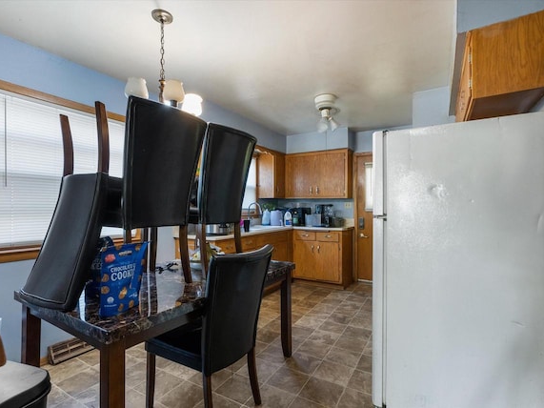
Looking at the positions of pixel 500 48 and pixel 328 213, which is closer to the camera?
pixel 500 48

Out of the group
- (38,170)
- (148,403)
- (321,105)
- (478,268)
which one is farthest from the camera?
(321,105)

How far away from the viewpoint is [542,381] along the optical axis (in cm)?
103

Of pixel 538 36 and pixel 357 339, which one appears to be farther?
pixel 357 339

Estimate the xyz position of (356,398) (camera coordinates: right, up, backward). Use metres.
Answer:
(0.53, -1.23, -1.81)

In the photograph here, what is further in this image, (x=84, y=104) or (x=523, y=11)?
(x=84, y=104)

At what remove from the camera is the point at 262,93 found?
3.18m

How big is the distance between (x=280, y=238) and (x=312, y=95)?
2.06 metres

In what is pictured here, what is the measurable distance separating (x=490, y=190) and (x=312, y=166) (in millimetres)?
3775

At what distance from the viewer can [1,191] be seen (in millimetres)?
2053

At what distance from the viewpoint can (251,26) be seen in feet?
6.41

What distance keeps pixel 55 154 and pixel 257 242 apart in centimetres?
232

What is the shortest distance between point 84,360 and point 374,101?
3.81m

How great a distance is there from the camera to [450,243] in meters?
1.16

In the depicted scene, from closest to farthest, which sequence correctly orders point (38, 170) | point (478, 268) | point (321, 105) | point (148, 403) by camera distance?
point (478, 268) → point (148, 403) → point (38, 170) → point (321, 105)

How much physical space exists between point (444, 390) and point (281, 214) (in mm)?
3795

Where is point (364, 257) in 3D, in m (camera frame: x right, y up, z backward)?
(1.51, -0.88, -4.68)

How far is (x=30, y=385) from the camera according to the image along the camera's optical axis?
81 cm

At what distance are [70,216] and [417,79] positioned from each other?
2986 mm

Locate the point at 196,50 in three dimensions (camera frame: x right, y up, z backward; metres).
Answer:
(-0.59, 1.22, -2.26)

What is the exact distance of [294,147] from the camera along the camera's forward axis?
5072 millimetres

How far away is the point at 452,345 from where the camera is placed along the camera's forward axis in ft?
3.78

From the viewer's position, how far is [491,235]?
3.60 feet
